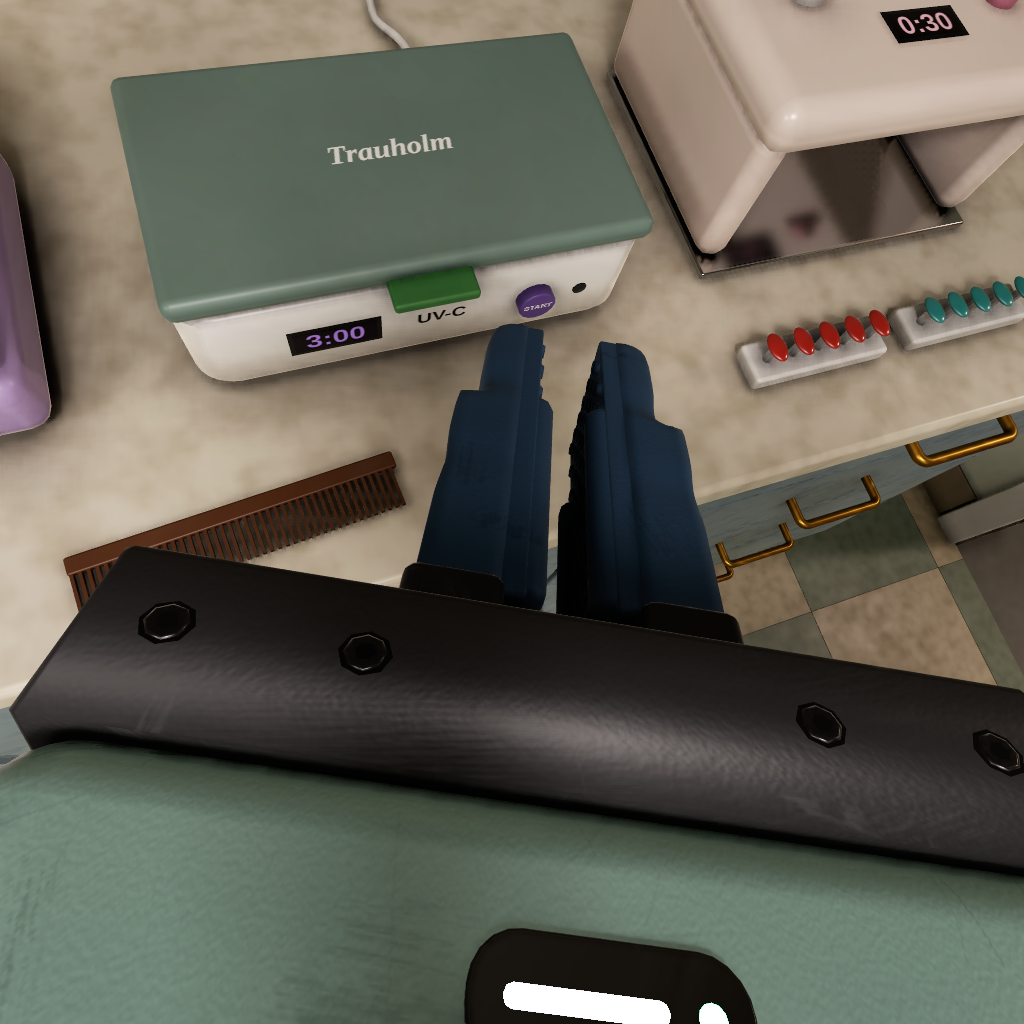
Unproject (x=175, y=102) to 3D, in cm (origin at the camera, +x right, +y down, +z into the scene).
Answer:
(-16.6, -20.2, 33.6)

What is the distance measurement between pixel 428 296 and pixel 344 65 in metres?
0.14

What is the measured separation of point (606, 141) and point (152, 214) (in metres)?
0.23

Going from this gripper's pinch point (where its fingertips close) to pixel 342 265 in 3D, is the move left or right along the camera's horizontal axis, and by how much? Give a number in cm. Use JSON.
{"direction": "left", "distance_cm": 9.0}

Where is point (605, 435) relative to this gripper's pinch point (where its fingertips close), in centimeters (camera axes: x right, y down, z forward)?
(0.6, 1.4, -3.6)

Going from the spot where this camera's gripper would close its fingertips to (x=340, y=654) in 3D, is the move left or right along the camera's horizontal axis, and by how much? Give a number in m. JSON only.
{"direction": "left", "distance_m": 0.026}

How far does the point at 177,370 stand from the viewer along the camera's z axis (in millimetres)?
379

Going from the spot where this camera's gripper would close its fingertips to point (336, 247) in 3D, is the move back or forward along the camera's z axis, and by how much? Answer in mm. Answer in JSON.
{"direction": "forward", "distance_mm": 174}

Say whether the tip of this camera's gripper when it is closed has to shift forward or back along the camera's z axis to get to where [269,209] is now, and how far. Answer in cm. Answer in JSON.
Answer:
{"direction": "forward", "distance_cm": 17.5}

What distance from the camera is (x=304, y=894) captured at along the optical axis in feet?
0.15

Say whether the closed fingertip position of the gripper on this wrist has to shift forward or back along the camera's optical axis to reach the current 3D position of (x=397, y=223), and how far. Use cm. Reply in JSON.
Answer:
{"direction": "forward", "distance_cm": 18.3}

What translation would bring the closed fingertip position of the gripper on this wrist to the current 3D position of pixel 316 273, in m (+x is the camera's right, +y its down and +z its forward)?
(-0.101, -0.085, 0.168)

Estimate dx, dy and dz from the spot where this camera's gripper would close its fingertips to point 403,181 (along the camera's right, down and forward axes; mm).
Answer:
(-64, -139, 191)

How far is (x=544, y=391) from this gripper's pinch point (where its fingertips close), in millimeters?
263

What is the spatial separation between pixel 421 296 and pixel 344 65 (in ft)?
0.46

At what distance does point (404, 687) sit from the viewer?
0.06 m

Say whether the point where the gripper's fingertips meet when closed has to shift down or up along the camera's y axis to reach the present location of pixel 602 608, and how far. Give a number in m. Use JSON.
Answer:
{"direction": "down", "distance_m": 0.039}

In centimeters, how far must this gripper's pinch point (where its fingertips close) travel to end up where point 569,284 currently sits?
25.8

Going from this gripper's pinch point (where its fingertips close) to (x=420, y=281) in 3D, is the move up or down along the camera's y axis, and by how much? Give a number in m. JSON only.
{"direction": "up", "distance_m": 0.086}

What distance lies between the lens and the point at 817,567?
1334 millimetres
